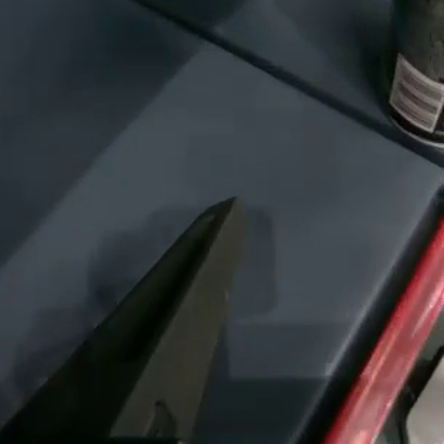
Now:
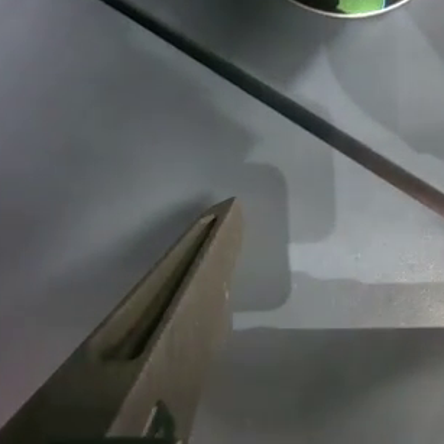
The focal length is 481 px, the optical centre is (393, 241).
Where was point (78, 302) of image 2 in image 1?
[61, 166]
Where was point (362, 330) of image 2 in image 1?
[256, 182]
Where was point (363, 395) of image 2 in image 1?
[256, 220]
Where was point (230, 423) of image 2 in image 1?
[165, 237]
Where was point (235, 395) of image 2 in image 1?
[168, 220]
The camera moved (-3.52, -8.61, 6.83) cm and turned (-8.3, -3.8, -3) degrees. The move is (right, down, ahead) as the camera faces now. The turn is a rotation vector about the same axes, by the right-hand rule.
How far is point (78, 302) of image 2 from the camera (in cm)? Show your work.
Match in image 1: (61, 166)
Lens distortion: small
Corrected for the turn = (61, 166) rotated by (8.3, 3.8, 3) degrees = (102, 81)
Shift in y = 81 - 302 = -221 px
Pixels from centre = 81 - 241 = -160 px
Depth = (focal length × move down - pixels from centre × move ahead) / shift = (481 × (-8.61) - (-160) × 6.83) / (-221) = (-4141.41 - (-1092.8)) / (-221) = -3048.61 / (-221) = 13.8 cm
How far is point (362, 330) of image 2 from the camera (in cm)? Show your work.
Match in image 1: (256, 182)
Lens distortion: small
Corrected for the turn = (256, 182) rotated by (8.3, 3.8, 3) degrees = (292, 105)
Shift in y = 105 - 330 = -225 px
Pixels from centre = 105 - 241 = -136 px
Depth = (focal length × move down - pixels from centre × move ahead) / shift = (481 × (-8.61) - (-136) × 6.83) / (-225) = (-4141.41 - (-928.88)) / (-225) = -3212.53 / (-225) = 14.3 cm
